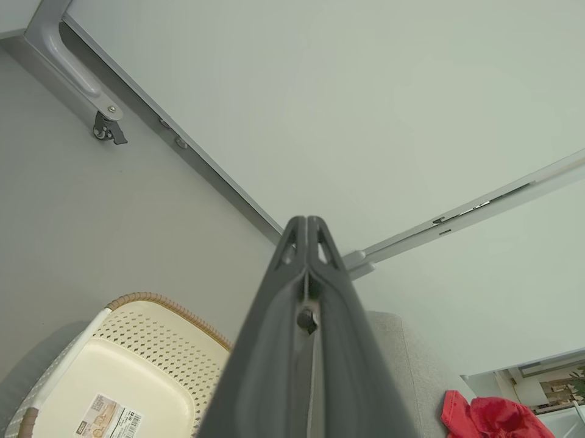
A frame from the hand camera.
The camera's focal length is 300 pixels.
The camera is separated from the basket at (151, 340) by 47.9 centimeters.
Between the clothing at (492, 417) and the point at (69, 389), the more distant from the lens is the clothing at (492, 417).
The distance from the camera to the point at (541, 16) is 51.9 centimeters.
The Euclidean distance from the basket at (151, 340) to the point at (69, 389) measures 11.8 centimeters.
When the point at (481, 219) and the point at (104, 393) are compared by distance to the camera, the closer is the point at (104, 393).
